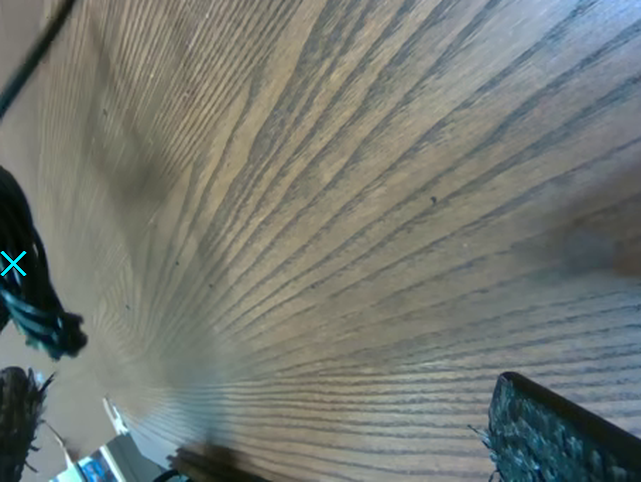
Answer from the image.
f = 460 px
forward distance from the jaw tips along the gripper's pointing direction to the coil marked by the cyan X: 109 millimetres
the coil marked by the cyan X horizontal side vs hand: left
